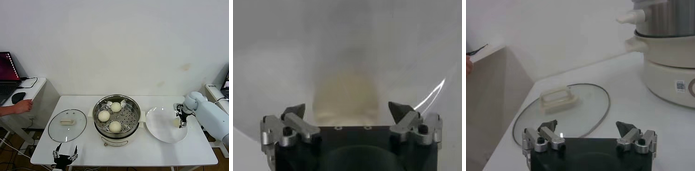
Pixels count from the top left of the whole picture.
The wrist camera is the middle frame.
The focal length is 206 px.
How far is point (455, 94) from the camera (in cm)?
28.6
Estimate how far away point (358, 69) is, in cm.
24.9
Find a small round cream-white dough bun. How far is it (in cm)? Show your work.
Pixel: (347, 97)
Edges: (313, 99), (377, 96)
Apparent size = √((377 - 313)² + (99 - 96)²) = 64 px
Real size ≈ 7.9 cm
Distance = focal length · real size / apparent size = 206 · 7.9 / 64 = 25.4 cm
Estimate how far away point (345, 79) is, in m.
0.249
